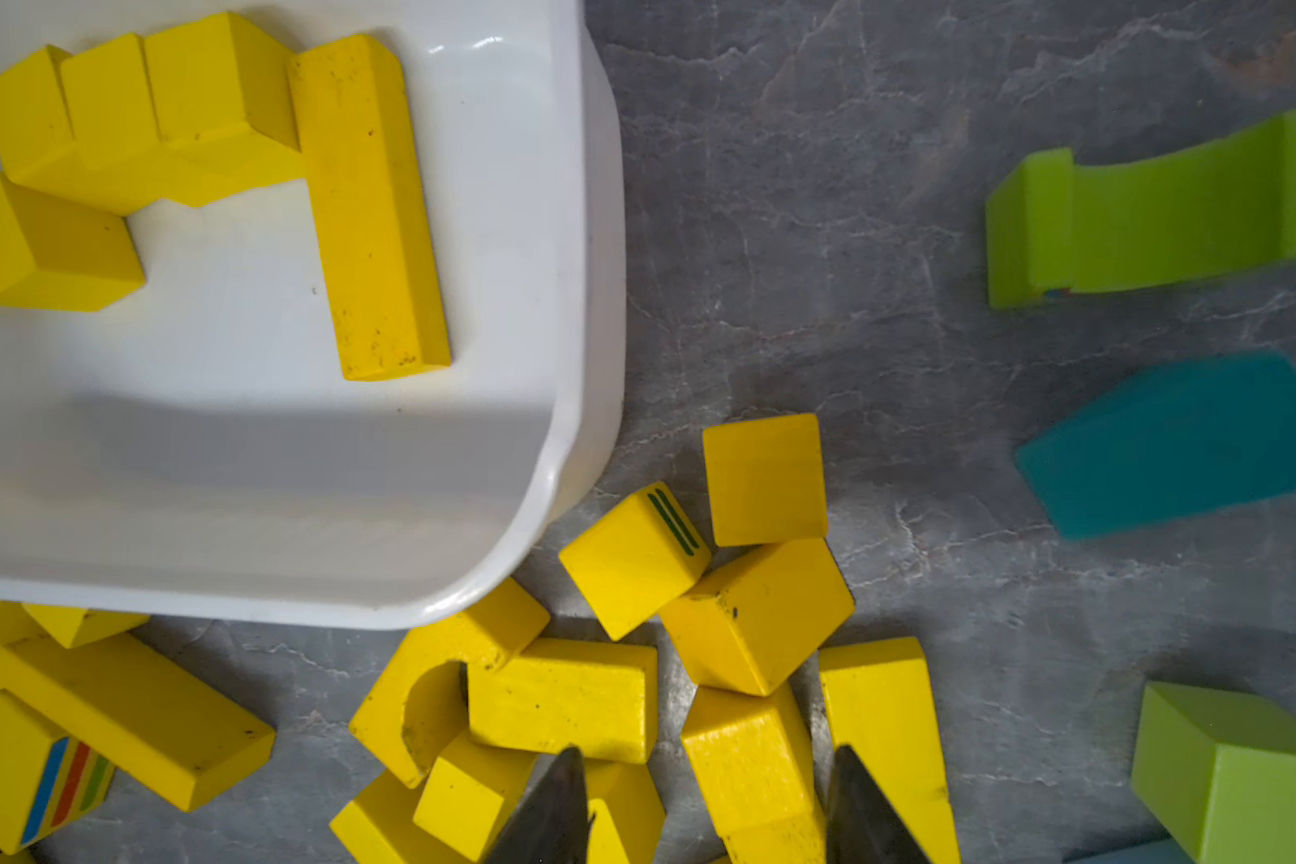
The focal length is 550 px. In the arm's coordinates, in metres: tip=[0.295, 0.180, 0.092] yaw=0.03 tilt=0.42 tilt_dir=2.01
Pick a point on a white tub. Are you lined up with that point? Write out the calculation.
White tub: at (592, 211)
Spot straight below the gripper: (737, 660)
Error right in the image ≈ -0.025 m
Error up in the image ≈ 0.098 m
Image right, in the arm's axes = (cos(yaw), sin(yaw)) = (cos(0.03), sin(0.03)) = (1.000, 0.030)
Image up, in the arm's axes = (-sin(yaw), cos(yaw)) = (-0.030, 1.000)
Move = error right × image right + error up × image up = -0.025 × (1.000, 0.030) + 0.098 × (-0.030, 1.000) = (-0.028, 0.097) m
Target = tip + move = (0.295, 0.180) + (-0.028, 0.097) = (0.267, 0.277) m
Distance to move = √((-0.028)² + 0.097²) = 0.101 m
Lined up (within 0.02 m)? 0.101 ≥ 0.02, so no
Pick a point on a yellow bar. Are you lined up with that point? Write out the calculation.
Yellow bar: at (760, 758)
Spot straight below the gripper: (737, 660)
Error right in the image ≈ 0.006 m
Error up in the image ≈ -0.025 m
Image right, in the arm's axes = (cos(yaw), sin(yaw)) = (cos(0.03), sin(0.03)) = (1.000, 0.030)
Image up, in the arm's axes = (-sin(yaw), cos(yaw)) = (-0.030, 1.000)
Move = error right × image right + error up × image up = 0.006 × (1.000, 0.030) + (-0.025) × (-0.030, 1.000) = (0.007, -0.025) m
Target = tip + move = (0.295, 0.180) + (0.007, -0.025) = (0.302, 0.155) m
Distance to move = √(0.007² + (-0.025)²) = 0.026 m
Lined up (within 0.02 m)? 0.026 ≥ 0.02, so no
